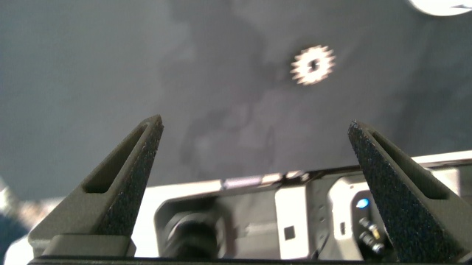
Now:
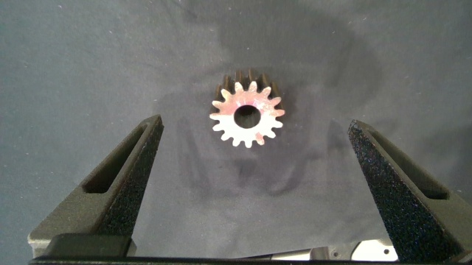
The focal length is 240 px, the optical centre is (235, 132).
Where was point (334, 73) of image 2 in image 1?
[352, 52]
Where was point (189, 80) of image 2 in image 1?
[281, 43]
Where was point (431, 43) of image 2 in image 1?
[397, 44]
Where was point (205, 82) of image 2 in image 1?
[289, 46]
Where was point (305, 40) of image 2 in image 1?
[343, 32]
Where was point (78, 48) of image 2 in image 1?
[229, 14]
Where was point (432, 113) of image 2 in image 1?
[393, 82]
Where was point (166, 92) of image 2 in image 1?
[266, 48]
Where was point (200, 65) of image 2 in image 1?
[290, 36]
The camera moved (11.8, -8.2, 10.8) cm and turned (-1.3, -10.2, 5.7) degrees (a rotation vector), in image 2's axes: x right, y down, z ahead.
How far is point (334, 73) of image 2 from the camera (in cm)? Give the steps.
In image 1: (352, 52)
Lens distortion: small
Corrected for the turn = (352, 52) rotated by (1.3, 10.2, -5.7) degrees = (402, 22)
Shift in x = 402 - 334 = 68 px
Pixels from centre = 402 - 235 = 167 px
Depth = (focal length × move right - pixels from centre × move ahead) / shift = (240 × 11.8 - 167 × 10.8) / 68 = (2832 - 1803.6) / 68 = 1028.4 / 68 = 15.1 cm
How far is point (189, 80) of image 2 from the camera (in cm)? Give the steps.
In image 1: (281, 43)
Lens distortion: small
Corrected for the turn = (281, 43) rotated by (1.3, 10.2, -5.7) degrees = (318, 26)
Shift in x = 318 - 189 = 129 px
Pixels from centre = 318 - 235 = 83 px
Depth = (focal length × move right - pixels from centre × move ahead) / shift = (240 × 11.8 - 83 × 10.8) / 129 = (2832 - 896.4) / 129 = 1935.6 / 129 = 15.0 cm
